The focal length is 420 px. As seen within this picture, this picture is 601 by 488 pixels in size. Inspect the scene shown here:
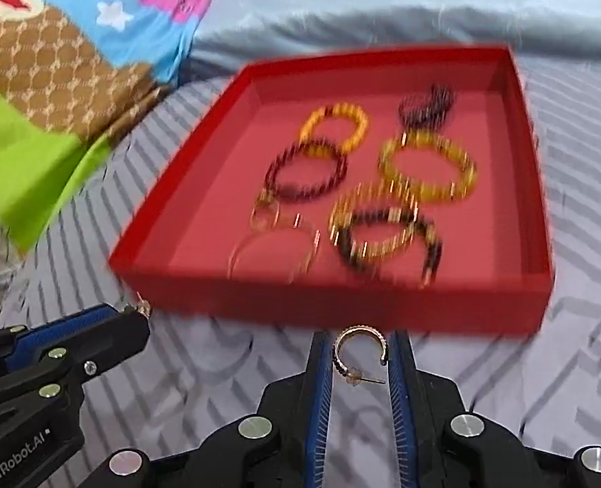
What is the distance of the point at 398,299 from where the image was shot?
18.3 cm

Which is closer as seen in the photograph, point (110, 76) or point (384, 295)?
point (384, 295)

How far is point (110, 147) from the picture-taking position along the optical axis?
0.494 m

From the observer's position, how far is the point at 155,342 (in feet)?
0.848

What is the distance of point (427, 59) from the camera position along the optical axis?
12.74 inches

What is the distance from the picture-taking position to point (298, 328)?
9.16 inches

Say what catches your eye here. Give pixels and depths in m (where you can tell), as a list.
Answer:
- matching gold hoop earring (358, 353)
- red tray (346, 305): 0.198 m

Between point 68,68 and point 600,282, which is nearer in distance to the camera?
point 600,282

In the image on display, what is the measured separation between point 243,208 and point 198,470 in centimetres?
25.7

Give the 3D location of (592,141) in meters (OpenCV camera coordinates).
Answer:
(0.218, -0.079, 0.260)

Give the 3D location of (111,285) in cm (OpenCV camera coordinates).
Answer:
(-14.7, 3.1, 30.6)

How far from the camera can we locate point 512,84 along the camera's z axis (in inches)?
10.91

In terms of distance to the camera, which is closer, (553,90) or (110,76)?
(553,90)

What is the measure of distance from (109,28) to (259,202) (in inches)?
16.90

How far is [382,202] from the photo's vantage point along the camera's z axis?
278mm

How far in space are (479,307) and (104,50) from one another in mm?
582

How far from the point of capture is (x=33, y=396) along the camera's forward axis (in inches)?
3.66

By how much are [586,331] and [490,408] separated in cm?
6.6
